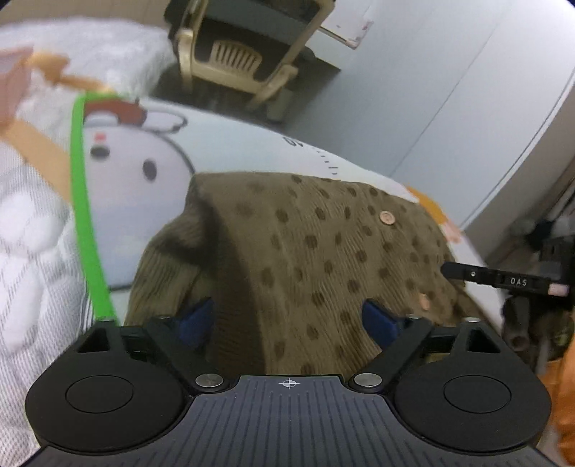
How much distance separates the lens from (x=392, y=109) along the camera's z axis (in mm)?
1015

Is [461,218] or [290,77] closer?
[461,218]

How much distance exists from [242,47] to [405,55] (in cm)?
72.8

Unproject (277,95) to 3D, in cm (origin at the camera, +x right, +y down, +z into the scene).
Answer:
(-4.0, -58.8, 100.7)

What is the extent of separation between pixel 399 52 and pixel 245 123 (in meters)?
1.13

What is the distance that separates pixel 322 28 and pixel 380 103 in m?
0.60

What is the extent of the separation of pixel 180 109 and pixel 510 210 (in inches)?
42.68

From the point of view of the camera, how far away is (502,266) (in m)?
1.00

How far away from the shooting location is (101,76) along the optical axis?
29.8cm

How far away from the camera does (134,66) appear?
1.275 feet

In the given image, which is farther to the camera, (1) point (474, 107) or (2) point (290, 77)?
(2) point (290, 77)

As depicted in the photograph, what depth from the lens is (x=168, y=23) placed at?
0.64m

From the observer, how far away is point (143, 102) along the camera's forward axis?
250 mm

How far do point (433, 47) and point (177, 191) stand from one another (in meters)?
1.19

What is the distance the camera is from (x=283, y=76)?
908 millimetres

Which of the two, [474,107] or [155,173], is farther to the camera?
[474,107]

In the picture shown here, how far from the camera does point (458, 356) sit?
0.198 feet

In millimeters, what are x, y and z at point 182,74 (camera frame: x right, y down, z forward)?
(-377, -579, 775)

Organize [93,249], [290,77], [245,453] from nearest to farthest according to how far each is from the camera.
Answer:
1. [245,453]
2. [93,249]
3. [290,77]

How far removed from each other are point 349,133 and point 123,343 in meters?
1.36

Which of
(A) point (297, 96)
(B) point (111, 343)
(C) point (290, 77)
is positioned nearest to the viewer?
(B) point (111, 343)

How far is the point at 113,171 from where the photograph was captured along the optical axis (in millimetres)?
176

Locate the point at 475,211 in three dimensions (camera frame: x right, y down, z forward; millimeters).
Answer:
(606, -79, 702)
